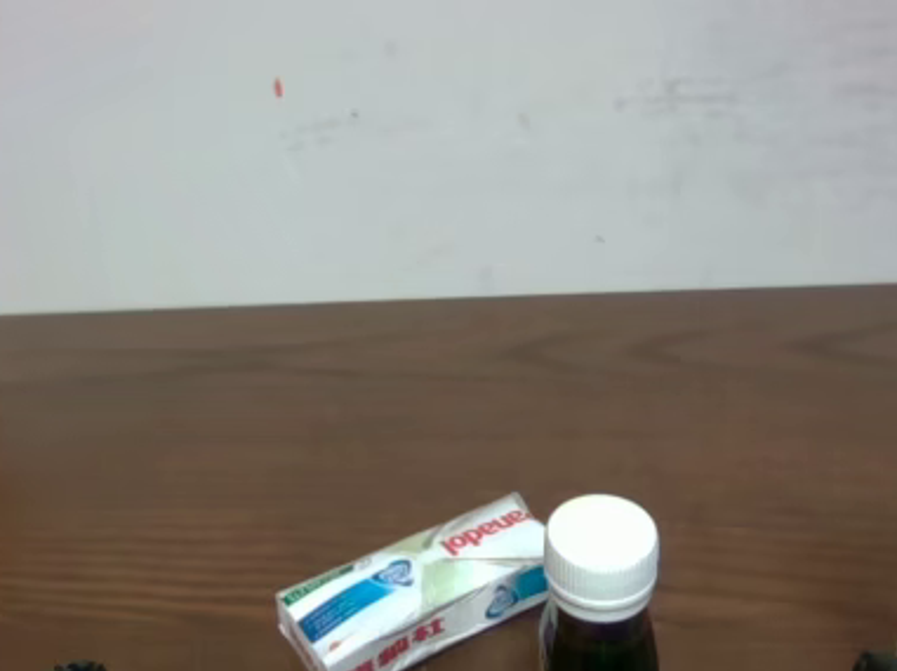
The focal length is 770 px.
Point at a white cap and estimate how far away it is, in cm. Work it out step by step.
Location: (603, 533)
Edge pixels: (601, 495), (601, 620)
Apparent size = 620 - 495 = 125 px
True size ≈ 3.3 cm
Depth = focal length · true size / apparent size = 770 · 3.3 / 125 = 20.3 cm
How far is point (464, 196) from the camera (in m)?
0.584
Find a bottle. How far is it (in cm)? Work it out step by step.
Location: (599, 655)
Edge pixels: (542, 667), (658, 667)
Apparent size = 658 - 542 = 116 px
True size ≈ 3.2 cm
Depth = focal length · true size / apparent size = 770 · 3.2 / 116 = 21.2 cm
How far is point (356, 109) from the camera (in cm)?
55.8
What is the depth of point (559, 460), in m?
0.424
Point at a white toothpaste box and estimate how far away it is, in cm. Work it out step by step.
Location: (377, 613)
Edge pixels: (394, 544), (447, 646)
Apparent size = √((447 - 394)² + (646 - 544)²) = 115 px
True size ≈ 4.6 cm
Depth = focal length · true size / apparent size = 770 · 4.6 / 115 = 30.8 cm
